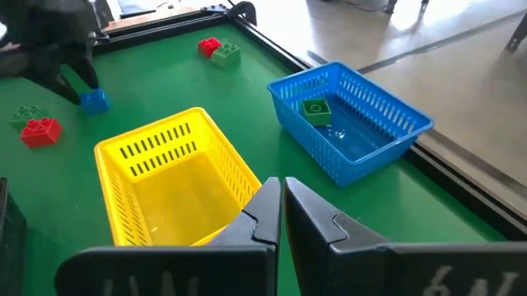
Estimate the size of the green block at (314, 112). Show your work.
Physical span ≈ 3.3 cm
Endpoints: (304, 113), (330, 111)
Span in the image = √((330 - 304)² + (113 - 111)²) = 26 px
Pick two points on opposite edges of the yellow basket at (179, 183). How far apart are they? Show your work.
Physical span ≈ 11.2 cm
Endpoints: (107, 209), (242, 159)
Span in the image = √((242 - 107)² + (209 - 159)²) = 144 px
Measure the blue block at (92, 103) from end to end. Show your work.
Physical span ≈ 3.8 cm
Endpoints: (81, 107), (107, 98)
Span in the image = √((107 - 81)² + (107 - 98)²) = 28 px
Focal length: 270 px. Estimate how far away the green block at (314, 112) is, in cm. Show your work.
Depth = focal length × physical span / span in the image = 270 × 3.3 / 26 = 34.3 cm
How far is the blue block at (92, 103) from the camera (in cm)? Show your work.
Depth = focal length × physical span / span in the image = 270 × 3.8 / 28 = 36.6 cm
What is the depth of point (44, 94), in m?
0.428
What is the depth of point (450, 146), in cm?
141.7
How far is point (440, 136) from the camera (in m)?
1.473
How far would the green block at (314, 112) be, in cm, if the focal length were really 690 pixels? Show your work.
Depth = focal length × physical span / span in the image = 690 × 3.3 / 26 = 87.6 cm
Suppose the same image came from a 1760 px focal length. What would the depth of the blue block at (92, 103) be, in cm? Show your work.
Depth = focal length × physical span / span in the image = 1760 × 3.8 / 28 = 238.9 cm
